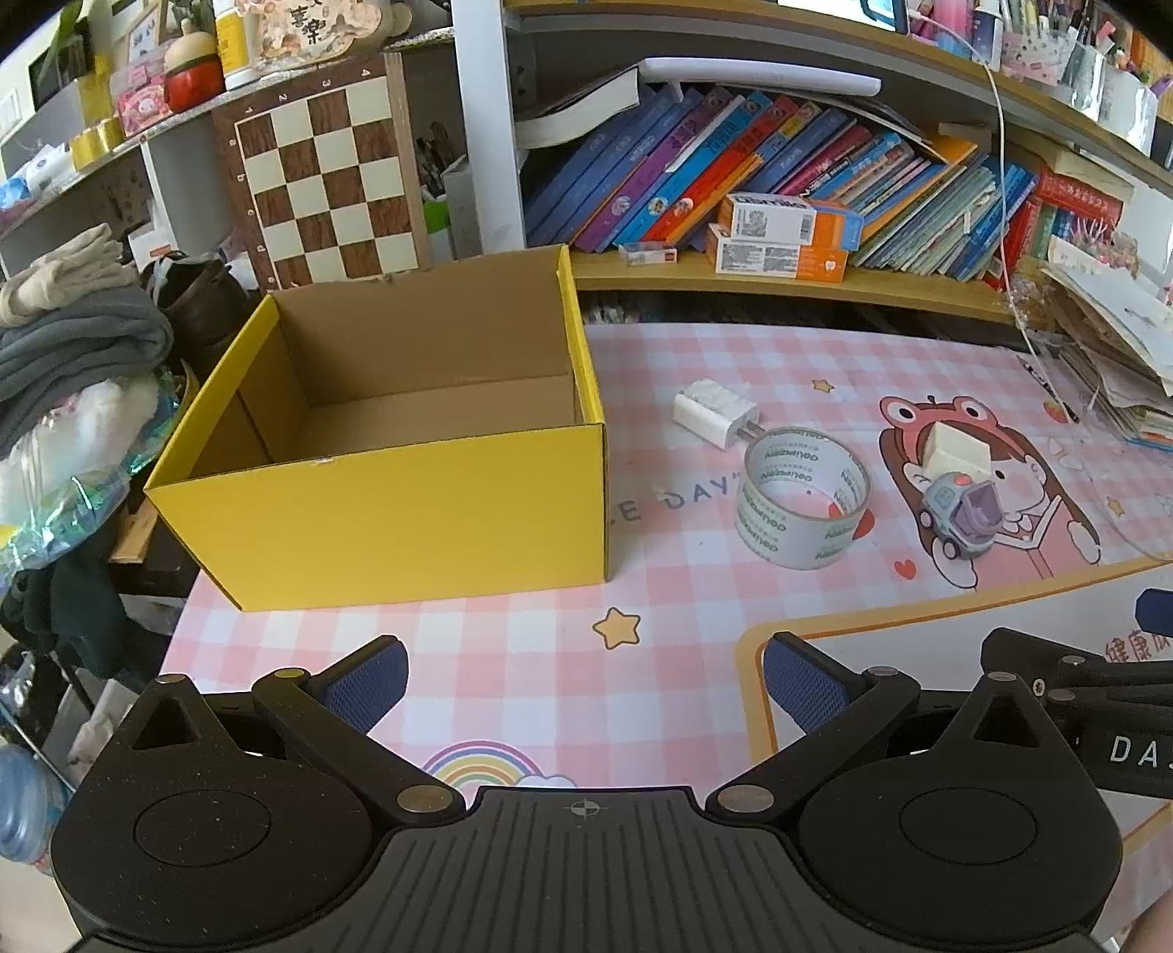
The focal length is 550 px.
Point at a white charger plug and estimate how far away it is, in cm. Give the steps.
Location: (712, 413)
Edge pixels: (680, 392), (744, 430)
Apparent size = √((744 - 680)² + (430 - 392)²) = 74 px
Actual size ≈ 5.4 cm
Distance = focal length · actual size / apparent size = 550 · 5.4 / 74 = 40.1 cm
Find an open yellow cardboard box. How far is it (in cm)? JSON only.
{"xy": [396, 514], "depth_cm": 25.5}
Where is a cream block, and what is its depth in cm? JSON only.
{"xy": [954, 449], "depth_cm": 34.4}
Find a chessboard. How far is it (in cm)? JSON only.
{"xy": [323, 177], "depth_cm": 31.3}
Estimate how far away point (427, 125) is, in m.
0.569
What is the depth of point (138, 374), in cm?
32.9
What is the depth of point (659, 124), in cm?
44.8
